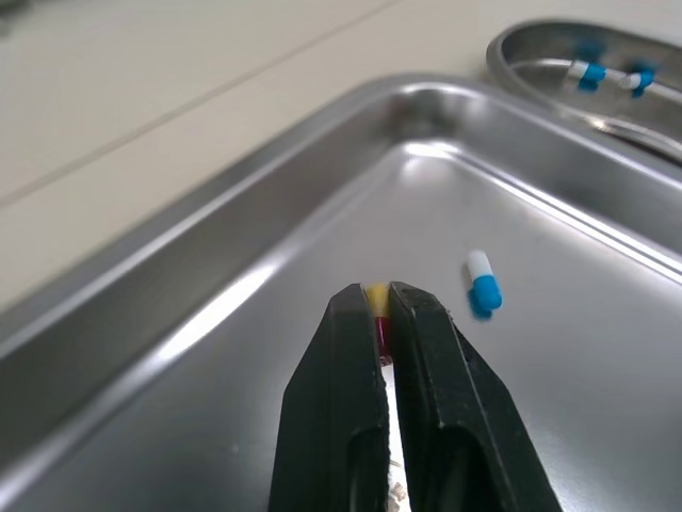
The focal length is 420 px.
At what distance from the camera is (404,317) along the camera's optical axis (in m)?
0.081

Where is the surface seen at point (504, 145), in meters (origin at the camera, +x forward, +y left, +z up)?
(0.179, -0.069, 0.047)

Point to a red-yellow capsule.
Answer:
[378,302]

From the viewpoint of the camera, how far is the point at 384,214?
0.164 m

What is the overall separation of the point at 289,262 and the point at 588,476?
4.25 inches

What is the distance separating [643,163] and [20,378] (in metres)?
0.209

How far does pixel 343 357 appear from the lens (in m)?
0.068

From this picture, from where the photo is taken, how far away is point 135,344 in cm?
11.8

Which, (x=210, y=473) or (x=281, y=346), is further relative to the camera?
(x=281, y=346)

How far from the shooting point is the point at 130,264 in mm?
115

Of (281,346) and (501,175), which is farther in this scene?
(501,175)

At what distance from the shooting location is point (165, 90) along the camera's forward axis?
207 millimetres

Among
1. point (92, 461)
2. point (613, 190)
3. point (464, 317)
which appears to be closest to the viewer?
point (92, 461)

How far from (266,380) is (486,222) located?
0.337 ft

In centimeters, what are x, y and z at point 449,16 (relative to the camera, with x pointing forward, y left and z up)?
(27.6, -7.0, 15.9)

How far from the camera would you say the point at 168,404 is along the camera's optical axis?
4.56 inches

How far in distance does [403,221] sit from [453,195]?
0.027 metres

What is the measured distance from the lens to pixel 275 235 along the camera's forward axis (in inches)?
5.82

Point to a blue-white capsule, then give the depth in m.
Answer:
(482, 284), 0.140 m
